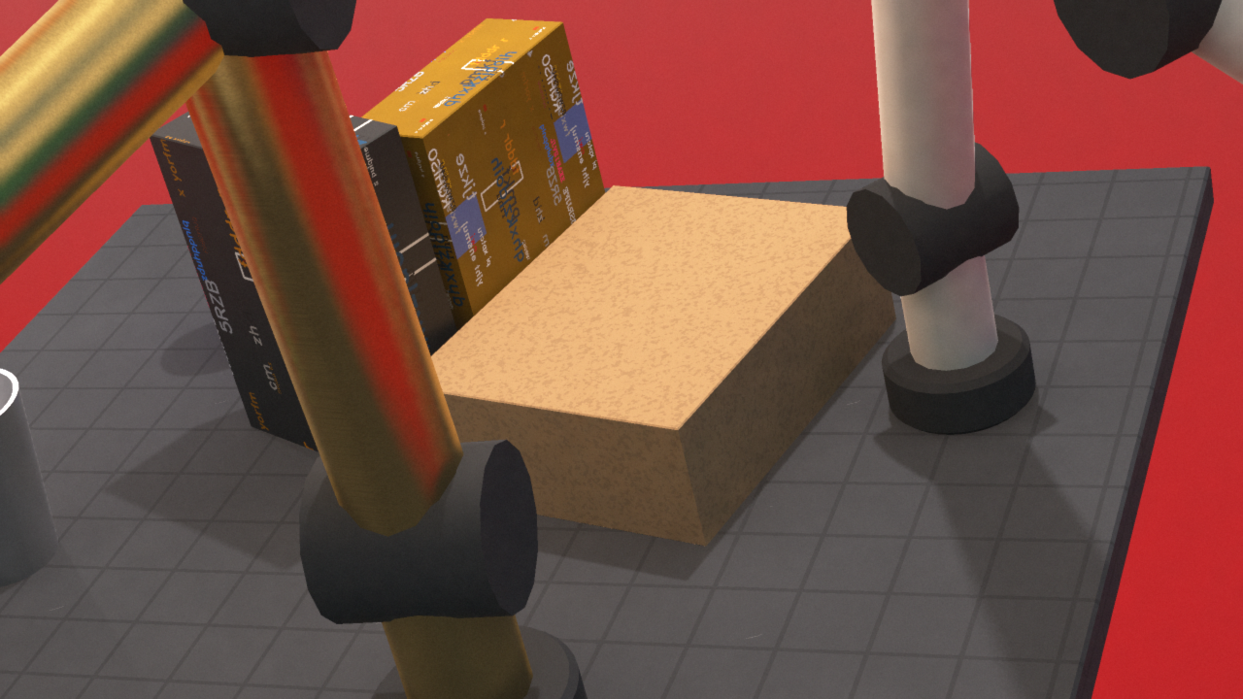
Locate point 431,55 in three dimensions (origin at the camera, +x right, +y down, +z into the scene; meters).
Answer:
(-0.334, -0.517, 4.179)

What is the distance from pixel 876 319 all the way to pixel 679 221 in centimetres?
13.7

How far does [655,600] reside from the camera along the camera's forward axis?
1.286m

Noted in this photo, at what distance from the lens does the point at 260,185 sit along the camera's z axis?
1000 mm

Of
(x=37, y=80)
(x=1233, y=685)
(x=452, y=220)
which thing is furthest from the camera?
(x=1233, y=685)

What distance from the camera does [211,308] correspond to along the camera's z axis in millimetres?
1492

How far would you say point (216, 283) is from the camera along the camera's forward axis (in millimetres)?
1471

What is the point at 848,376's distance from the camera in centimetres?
143.6

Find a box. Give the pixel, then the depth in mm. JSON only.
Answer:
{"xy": [665, 354], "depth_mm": 1348}

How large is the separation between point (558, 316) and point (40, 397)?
431mm

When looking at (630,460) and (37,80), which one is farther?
(630,460)

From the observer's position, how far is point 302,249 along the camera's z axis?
1.019m

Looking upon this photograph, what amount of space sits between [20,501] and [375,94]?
2717 millimetres

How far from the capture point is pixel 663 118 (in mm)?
3751

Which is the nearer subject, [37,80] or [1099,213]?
[37,80]

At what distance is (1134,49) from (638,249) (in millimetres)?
606

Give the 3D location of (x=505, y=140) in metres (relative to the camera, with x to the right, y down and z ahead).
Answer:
(-0.071, -0.127, 1.444)

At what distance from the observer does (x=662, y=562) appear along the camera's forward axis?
4.313 feet
